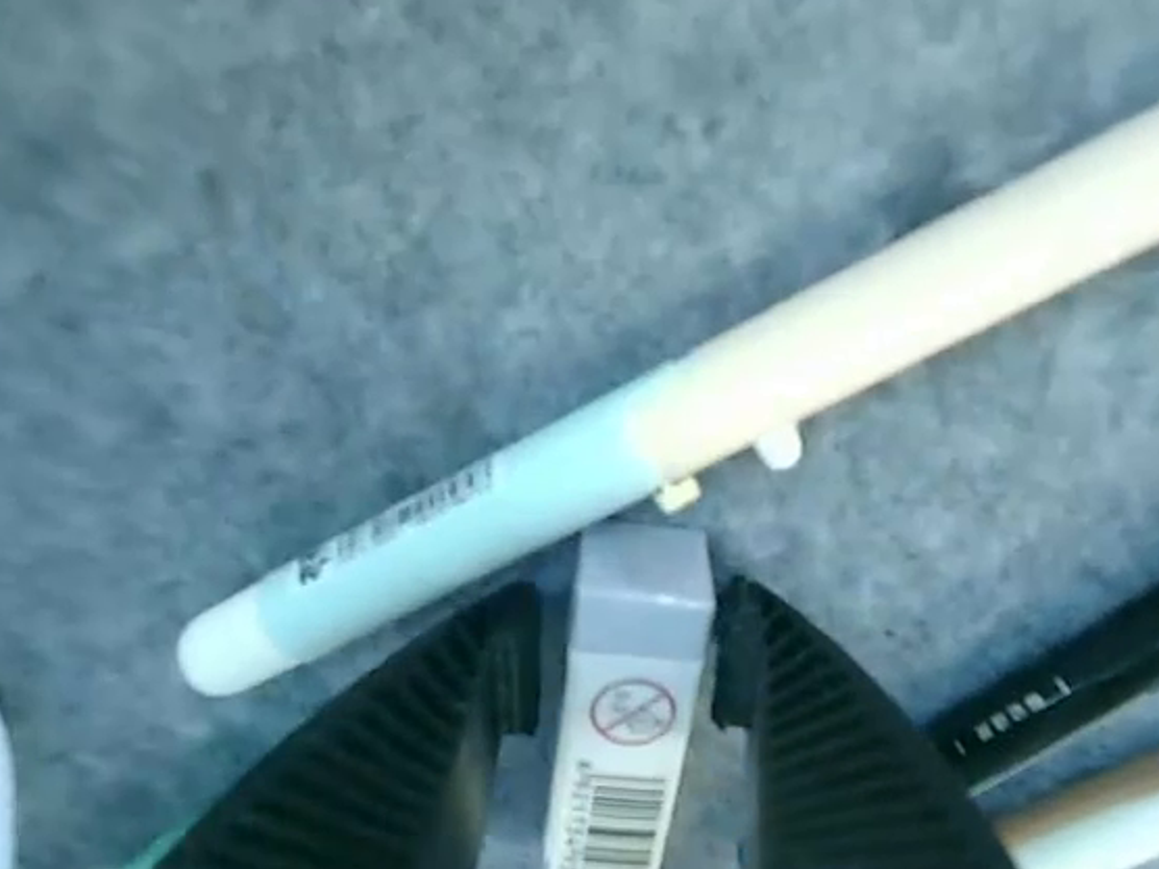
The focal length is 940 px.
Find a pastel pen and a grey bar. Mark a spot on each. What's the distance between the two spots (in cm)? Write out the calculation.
Pastel pen: at (751, 405), depth ≈ 9.9 cm
Grey bar: at (624, 772), depth ≈ 11.4 cm
Offset in the image plane ≈ 4.6 cm
Depth offset = 11.4 − 9.9 = 1.5 cm
Total distance = √(offset in the image plane² + depth offset²) = √(4.6² + 1.5²) = 4.8 cm
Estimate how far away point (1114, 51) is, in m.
0.094
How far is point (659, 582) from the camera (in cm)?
10.6
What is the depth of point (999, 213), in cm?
9.2
